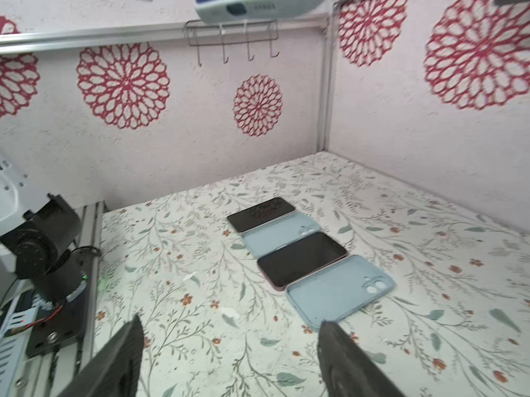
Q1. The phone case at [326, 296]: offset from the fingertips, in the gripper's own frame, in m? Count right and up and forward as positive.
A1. (0.136, -0.202, 0.206)

